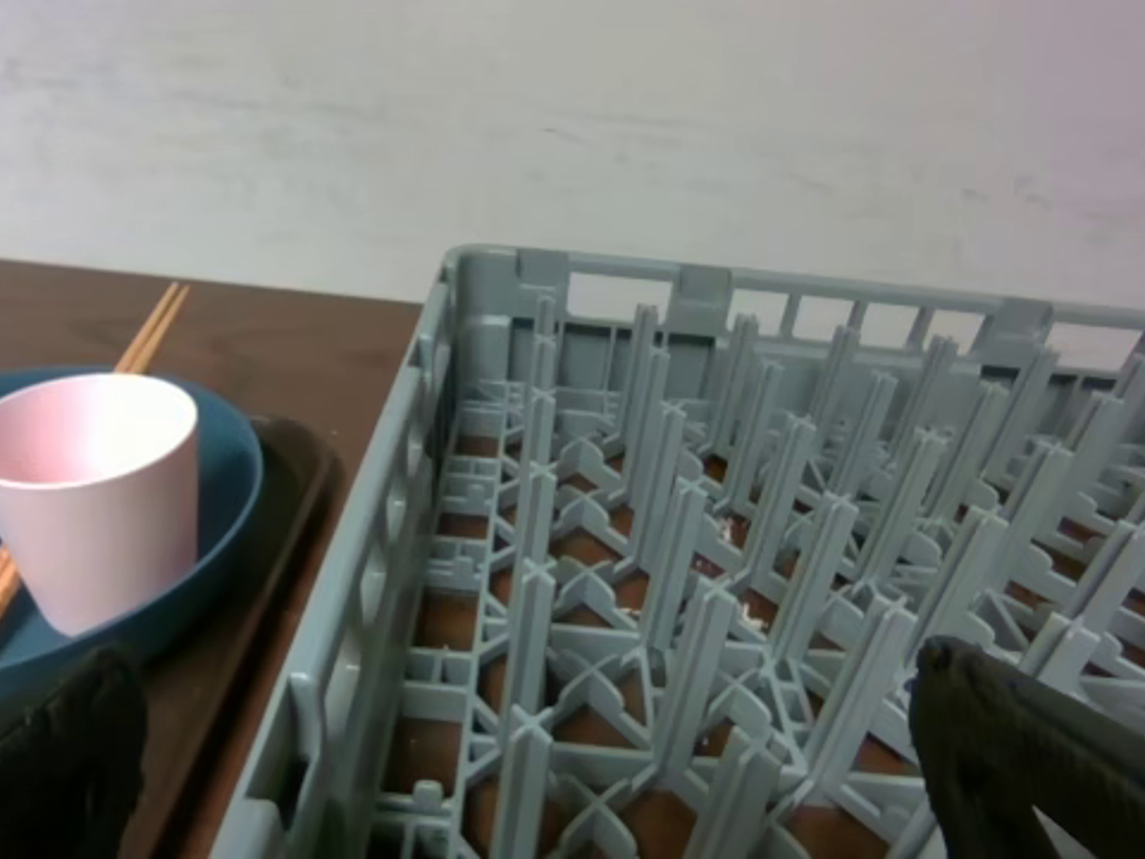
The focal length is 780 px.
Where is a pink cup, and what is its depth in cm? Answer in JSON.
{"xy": [79, 452], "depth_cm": 30.4}
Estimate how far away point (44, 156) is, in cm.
57.2
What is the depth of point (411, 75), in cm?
52.1
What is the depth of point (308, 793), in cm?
17.7
